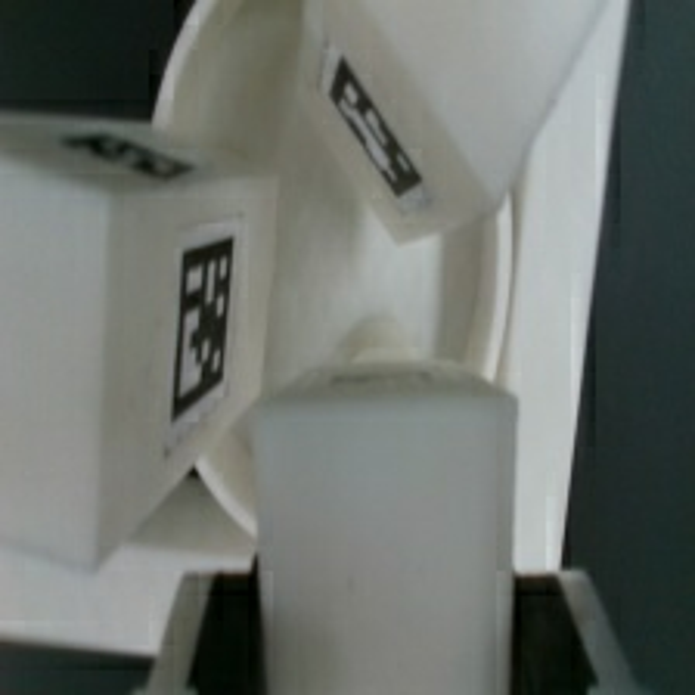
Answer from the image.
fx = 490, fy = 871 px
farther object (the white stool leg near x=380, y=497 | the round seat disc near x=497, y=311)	the round seat disc
